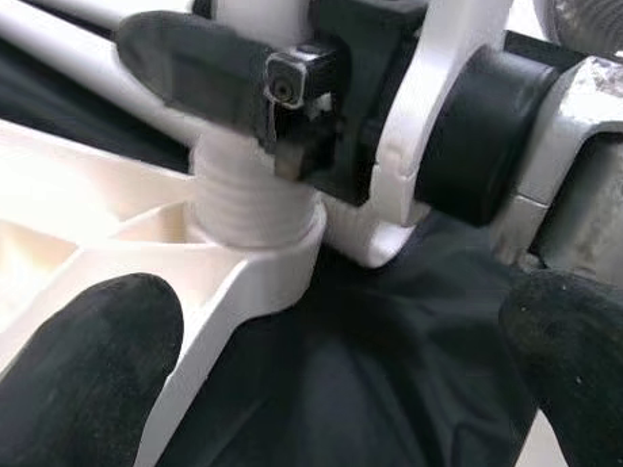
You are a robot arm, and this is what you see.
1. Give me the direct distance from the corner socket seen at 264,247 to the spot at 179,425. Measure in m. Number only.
0.071
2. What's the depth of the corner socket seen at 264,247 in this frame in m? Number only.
0.206
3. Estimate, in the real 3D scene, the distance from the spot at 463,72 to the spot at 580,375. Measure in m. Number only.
0.079
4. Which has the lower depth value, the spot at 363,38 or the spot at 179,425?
spot at 363,38
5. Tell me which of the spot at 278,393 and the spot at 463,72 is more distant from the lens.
spot at 278,393
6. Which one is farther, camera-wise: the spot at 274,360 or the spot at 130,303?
spot at 274,360
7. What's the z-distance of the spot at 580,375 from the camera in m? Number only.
0.077
